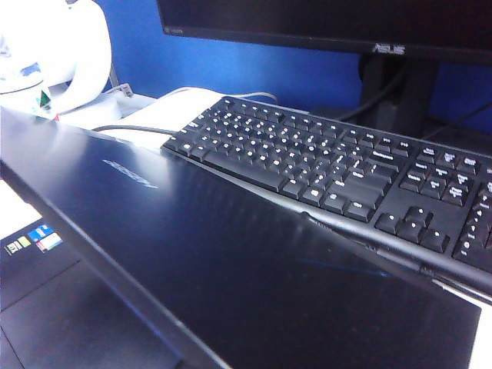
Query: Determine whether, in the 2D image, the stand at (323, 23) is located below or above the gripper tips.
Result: above
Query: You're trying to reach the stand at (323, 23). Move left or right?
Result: right
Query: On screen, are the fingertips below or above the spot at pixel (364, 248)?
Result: below
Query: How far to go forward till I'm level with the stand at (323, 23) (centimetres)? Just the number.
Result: 33.1
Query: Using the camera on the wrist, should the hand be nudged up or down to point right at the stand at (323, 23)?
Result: up
